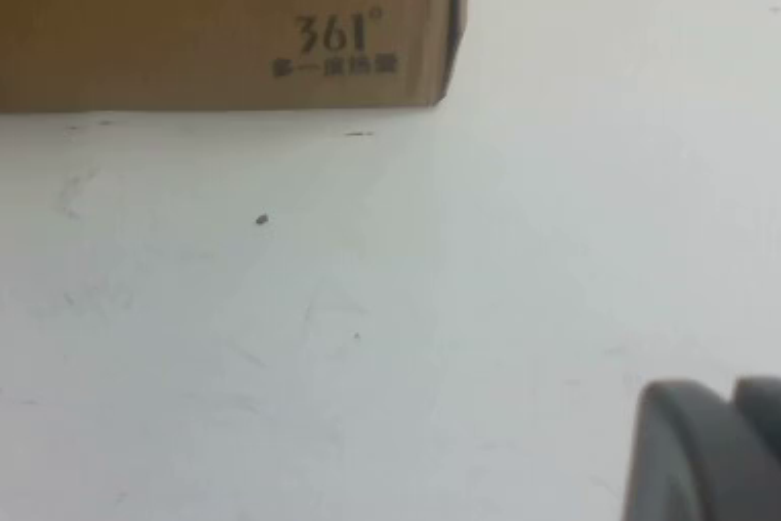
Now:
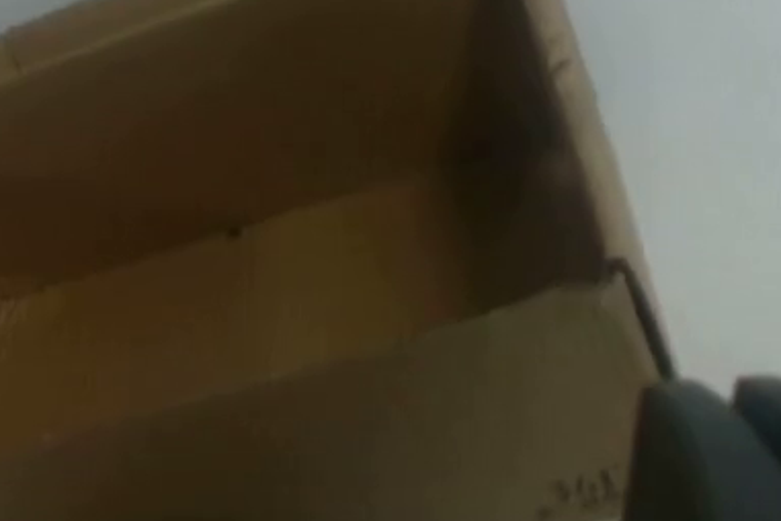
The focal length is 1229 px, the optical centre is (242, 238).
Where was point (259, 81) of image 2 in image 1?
out of view
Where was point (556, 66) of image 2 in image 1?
out of view
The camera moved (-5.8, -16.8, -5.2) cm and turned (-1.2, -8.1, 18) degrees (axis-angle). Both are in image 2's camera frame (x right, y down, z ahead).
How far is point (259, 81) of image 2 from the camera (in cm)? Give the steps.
In image 1: out of view, so can't triangulate
Depth ~ 54.2 cm
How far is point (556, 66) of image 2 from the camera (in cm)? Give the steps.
In image 1: out of view, so can't triangulate
Depth ~ 42.3 cm
